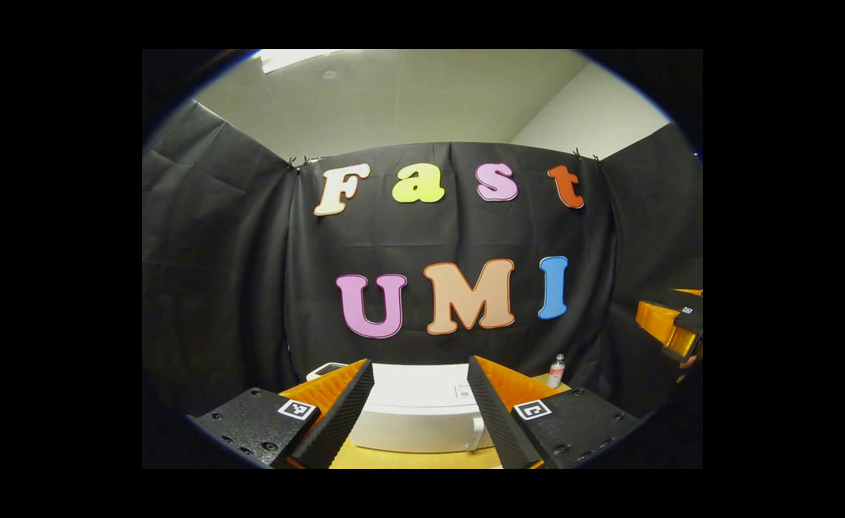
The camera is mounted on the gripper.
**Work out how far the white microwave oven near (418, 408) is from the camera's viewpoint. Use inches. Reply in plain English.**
I'd say 13.3 in.

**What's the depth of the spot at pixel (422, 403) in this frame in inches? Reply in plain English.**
Roughly 14.2 in from the viewpoint.

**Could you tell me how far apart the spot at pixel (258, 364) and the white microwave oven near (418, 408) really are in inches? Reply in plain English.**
Straight line: 28.9 in.

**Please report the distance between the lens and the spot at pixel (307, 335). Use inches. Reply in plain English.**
Somewhere near 30.8 in.

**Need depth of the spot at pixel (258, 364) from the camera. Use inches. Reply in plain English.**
Depth: 22.2 in.

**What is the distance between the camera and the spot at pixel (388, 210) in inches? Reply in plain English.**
It's about 34.1 in away.

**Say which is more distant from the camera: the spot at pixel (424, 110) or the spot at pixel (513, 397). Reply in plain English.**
The spot at pixel (424, 110), by depth.

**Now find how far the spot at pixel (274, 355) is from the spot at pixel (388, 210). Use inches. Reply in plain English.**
My estimate is 36.3 in.

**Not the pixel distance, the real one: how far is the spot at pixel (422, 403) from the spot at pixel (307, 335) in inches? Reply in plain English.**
Roughly 26.6 in in a straight line.

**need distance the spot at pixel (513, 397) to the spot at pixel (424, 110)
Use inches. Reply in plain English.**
approx 97.8 in

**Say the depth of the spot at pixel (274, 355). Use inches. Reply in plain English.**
Approximately 26.4 in.

